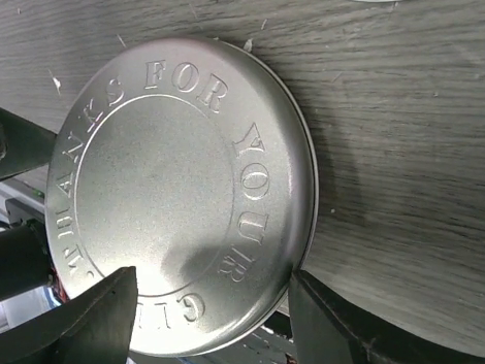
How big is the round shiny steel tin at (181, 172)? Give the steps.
Actual span ≈ 12.4 cm
Edge pixels: (181, 38), (181, 355)
Apparent span = 355 - 38 = 317 px
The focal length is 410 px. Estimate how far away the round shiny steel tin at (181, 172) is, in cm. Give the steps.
Distance from the camera = focal length · actual span / apparent span = 410 · 12.4 / 317 = 16.0 cm
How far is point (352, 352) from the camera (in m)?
0.080
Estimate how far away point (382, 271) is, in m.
0.147
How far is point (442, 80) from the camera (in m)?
0.115
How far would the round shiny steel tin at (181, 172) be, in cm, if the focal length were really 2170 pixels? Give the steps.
Distance from the camera = focal length · actual span / apparent span = 2170 · 12.4 / 317 = 84.9 cm
